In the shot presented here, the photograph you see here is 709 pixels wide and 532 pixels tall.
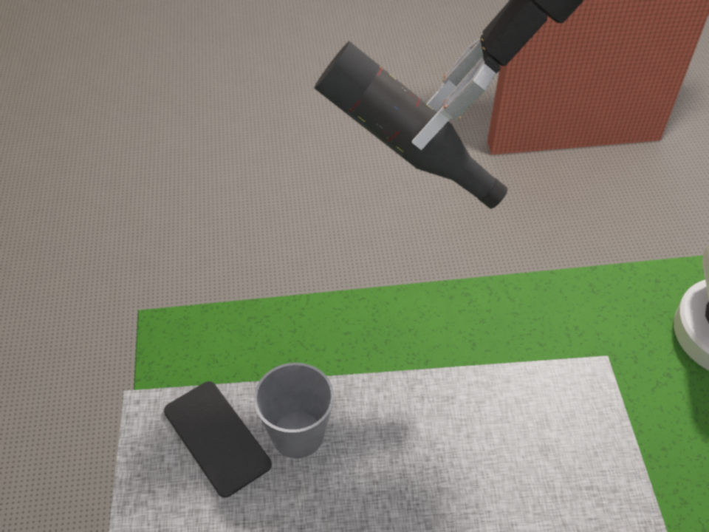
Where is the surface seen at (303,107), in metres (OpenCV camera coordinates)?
(-0.150, -0.470, 2.438)

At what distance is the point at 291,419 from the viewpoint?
3.178ft

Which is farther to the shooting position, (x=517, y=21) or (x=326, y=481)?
(x=326, y=481)

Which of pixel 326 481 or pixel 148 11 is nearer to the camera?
pixel 326 481

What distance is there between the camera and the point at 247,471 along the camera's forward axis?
36.29 inches

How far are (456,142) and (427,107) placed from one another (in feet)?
0.156

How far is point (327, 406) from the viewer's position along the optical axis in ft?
3.012

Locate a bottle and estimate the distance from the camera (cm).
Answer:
(402, 122), 83.7 cm

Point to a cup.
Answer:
[295, 408]

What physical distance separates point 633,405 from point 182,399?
21.27 inches

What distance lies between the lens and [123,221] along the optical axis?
2141 millimetres

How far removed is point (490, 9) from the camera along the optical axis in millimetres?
2768

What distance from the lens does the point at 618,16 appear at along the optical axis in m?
2.000

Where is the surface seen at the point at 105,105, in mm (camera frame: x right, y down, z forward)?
(-738, -477, 2441)

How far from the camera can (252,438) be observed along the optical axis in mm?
948

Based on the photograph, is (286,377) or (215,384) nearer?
(286,377)

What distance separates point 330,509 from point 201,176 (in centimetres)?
149.5

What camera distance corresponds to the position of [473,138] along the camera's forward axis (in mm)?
2353

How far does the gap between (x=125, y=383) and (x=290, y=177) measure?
73.6 cm
